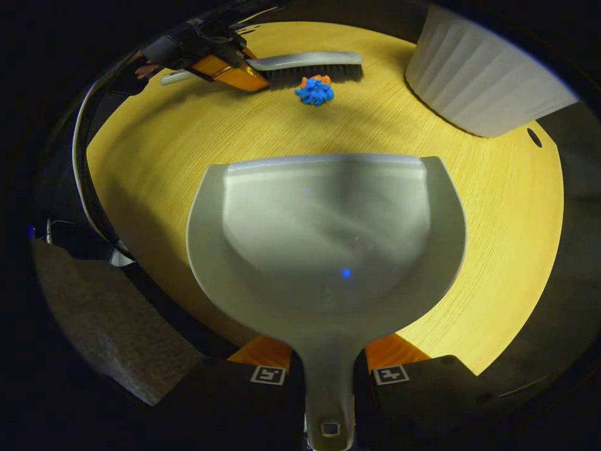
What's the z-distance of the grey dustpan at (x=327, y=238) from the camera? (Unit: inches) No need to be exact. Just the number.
6
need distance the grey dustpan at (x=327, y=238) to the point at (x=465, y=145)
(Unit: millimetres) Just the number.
229
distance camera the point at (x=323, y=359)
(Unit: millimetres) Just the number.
82
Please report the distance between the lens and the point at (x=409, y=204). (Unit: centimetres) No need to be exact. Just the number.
15
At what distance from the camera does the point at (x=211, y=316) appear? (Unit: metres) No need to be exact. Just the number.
0.20
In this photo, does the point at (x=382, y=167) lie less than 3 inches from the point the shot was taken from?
no
